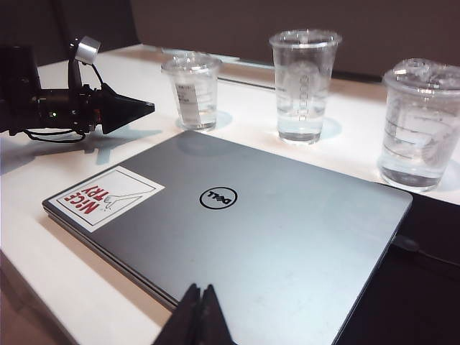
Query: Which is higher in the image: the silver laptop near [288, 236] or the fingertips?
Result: the silver laptop near [288, 236]
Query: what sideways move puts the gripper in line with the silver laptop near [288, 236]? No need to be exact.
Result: right 0.05 m
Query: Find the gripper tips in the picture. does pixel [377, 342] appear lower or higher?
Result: lower
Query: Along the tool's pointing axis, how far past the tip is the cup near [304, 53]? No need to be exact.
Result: about 0.36 m
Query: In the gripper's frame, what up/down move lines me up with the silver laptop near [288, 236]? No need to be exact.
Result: down 0.12 m
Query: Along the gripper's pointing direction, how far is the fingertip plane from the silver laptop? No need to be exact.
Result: about 0.15 m
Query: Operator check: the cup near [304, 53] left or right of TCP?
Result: right
